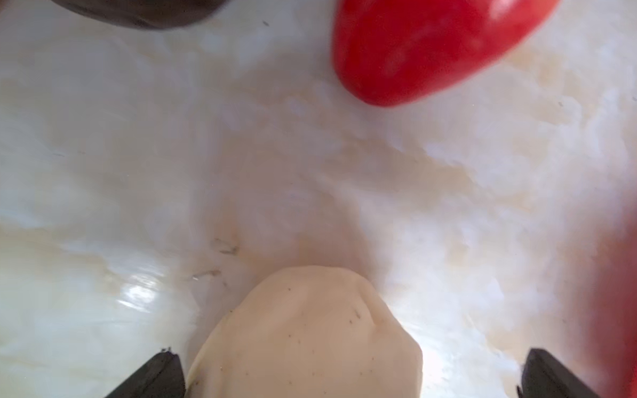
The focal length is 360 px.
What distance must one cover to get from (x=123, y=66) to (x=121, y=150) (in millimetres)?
25

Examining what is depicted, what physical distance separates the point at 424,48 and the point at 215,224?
0.289 ft

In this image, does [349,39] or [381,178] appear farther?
[381,178]

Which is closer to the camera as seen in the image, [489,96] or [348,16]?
[348,16]

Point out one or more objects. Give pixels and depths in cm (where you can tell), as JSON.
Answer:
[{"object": "pear", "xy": [300, 396]}, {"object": "table", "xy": [50, 143], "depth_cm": 11.9}, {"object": "dark fruit", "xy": [152, 6], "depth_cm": 8.1}]

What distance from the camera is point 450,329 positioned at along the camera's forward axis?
153 millimetres

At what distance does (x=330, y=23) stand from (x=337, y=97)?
2.4 cm

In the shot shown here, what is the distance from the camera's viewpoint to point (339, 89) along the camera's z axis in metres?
0.12

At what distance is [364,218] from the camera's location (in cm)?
13.7

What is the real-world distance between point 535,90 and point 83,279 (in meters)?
0.18

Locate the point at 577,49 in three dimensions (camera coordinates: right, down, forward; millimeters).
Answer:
(104, -56, 132)

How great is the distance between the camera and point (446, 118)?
13.2 cm

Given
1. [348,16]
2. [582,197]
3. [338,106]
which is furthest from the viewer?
[582,197]

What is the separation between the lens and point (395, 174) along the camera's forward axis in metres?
0.13

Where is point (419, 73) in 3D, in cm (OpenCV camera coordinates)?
(3.0, -3.5, 10.0)

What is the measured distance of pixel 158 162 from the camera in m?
0.12

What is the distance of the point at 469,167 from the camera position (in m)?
0.14

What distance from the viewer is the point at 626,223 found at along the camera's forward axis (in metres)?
0.15
